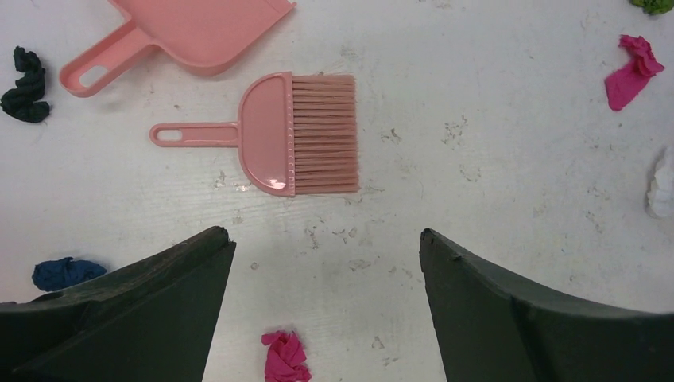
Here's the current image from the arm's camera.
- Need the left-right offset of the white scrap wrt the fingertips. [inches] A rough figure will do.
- Close to 14 in right.
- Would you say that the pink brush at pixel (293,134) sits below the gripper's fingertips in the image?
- No.
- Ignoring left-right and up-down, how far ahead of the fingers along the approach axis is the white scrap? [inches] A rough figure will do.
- Approx. 6 in.
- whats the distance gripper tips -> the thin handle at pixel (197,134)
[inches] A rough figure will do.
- I estimate 9 in.
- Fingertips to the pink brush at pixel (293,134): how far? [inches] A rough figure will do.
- 8 in in a straight line.
